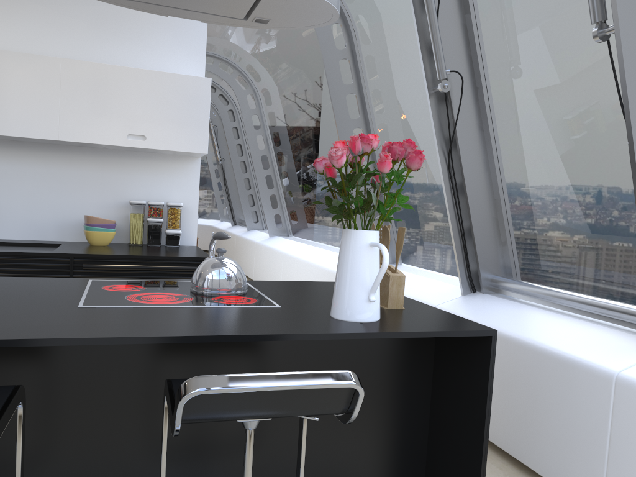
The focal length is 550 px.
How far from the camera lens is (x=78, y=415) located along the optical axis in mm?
1644

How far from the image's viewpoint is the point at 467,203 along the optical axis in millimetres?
3347

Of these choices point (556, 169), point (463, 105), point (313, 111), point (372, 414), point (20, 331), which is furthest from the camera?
point (313, 111)

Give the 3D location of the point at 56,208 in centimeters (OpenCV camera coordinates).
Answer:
(-181, -20, 381)

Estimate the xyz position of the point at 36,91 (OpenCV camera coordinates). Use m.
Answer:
(-1.74, -0.91, 3.41)

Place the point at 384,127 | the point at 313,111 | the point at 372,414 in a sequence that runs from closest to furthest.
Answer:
the point at 372,414, the point at 384,127, the point at 313,111

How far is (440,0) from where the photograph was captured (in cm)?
317

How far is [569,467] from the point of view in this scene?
234 cm

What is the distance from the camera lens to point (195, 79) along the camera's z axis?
12.2 ft

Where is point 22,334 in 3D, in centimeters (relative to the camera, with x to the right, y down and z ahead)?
(-71, 23, 133)

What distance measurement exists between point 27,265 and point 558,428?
9.25 ft

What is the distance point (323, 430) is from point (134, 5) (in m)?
1.75

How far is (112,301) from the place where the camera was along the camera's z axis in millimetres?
1790

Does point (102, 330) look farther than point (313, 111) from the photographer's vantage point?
No

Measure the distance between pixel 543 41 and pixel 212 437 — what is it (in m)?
2.41

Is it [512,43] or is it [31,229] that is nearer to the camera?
[512,43]

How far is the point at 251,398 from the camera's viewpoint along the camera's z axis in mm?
1152

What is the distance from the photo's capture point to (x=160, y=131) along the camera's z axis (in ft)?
12.0

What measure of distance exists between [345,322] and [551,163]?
70.8 inches

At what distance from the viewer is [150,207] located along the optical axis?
3.86 m

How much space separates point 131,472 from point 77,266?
5.66ft

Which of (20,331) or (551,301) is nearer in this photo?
(20,331)

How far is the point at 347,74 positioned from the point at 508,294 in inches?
104
